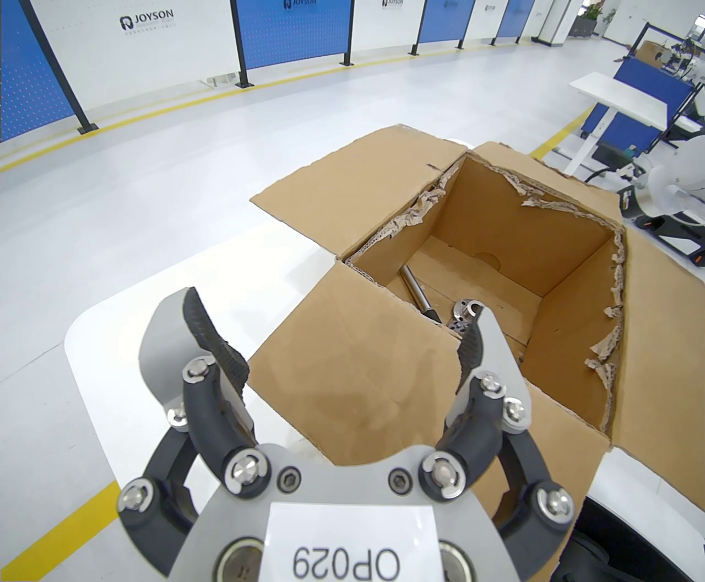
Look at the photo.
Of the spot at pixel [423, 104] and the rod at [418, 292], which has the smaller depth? It looks like the rod at [418, 292] is nearer.
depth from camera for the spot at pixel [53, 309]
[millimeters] It's 1045 mm away.
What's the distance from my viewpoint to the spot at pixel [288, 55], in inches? Its depth is about 104.2 in.
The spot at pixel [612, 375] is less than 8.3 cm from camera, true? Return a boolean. false
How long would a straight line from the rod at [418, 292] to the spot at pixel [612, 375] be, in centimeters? Looks like 24.0 cm.
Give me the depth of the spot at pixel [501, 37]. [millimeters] The spot at pixel [501, 37] sits about 4171 mm away.
